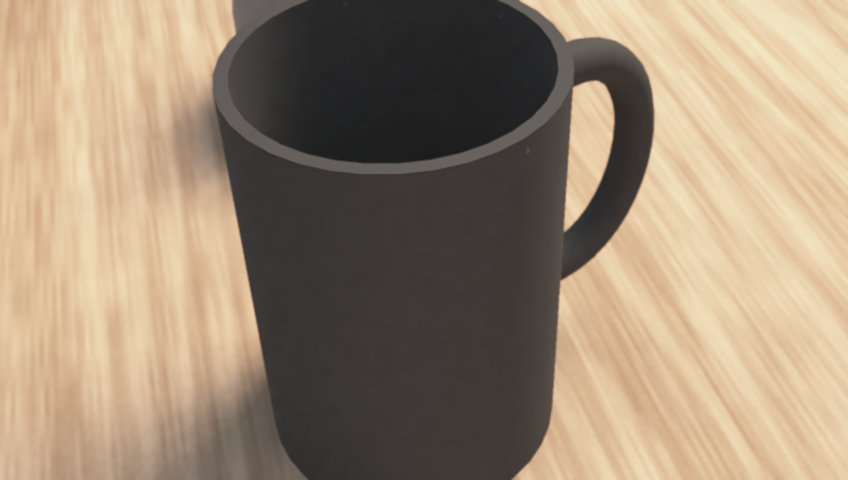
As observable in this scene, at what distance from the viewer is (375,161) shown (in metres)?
0.275

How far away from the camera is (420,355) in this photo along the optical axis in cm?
22.3

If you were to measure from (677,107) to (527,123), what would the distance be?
188 millimetres

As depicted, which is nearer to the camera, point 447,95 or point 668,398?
point 447,95

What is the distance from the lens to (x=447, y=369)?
0.746ft

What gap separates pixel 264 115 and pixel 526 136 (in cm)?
7.0

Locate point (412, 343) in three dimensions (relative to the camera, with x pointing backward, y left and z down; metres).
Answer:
(-0.221, 0.002, 0.020)

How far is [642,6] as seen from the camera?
0.428 m

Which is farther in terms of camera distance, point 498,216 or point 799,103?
point 799,103

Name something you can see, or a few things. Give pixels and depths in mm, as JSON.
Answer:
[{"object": "mug", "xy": [419, 252], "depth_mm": 205}]

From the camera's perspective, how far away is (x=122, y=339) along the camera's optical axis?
0.996 ft

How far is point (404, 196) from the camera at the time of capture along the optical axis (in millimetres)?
196

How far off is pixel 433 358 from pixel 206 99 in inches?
7.77

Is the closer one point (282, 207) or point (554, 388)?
point (282, 207)

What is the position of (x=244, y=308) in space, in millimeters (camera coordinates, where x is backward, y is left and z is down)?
(-311, 50, 19)

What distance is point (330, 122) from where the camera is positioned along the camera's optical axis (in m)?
0.262

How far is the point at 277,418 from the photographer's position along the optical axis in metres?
0.267

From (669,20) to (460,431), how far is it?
23.3cm
